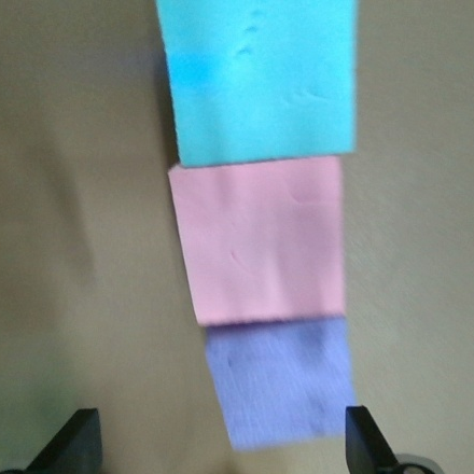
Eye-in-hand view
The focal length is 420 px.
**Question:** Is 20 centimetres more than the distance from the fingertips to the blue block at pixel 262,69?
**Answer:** yes

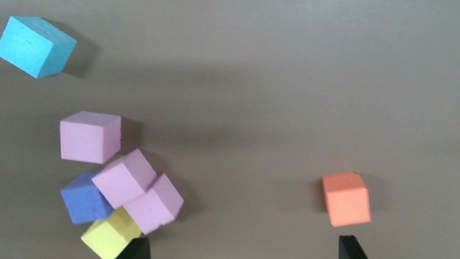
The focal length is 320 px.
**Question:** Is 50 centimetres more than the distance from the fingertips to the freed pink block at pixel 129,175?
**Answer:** yes

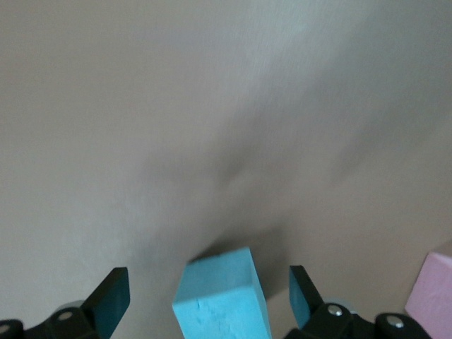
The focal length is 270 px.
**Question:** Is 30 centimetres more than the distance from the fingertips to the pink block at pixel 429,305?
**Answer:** yes

